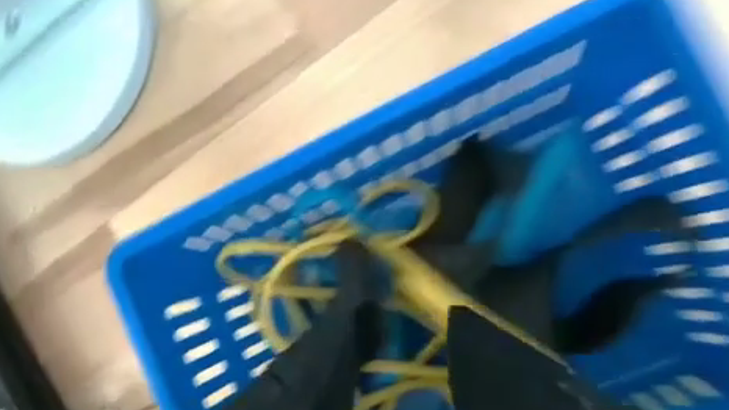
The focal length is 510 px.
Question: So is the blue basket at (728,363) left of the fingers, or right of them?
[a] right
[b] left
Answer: a

